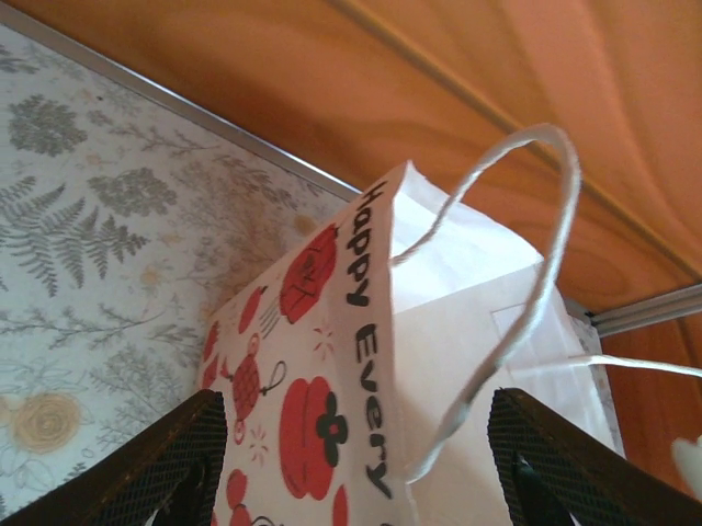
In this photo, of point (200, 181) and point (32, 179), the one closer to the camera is point (32, 179).
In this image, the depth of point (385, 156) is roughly 55.7 cm.
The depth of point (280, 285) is 26.4 cm.
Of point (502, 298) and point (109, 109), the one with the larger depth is point (109, 109).
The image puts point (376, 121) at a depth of 51.2 cm.
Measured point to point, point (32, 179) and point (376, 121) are 35.0 cm apart.
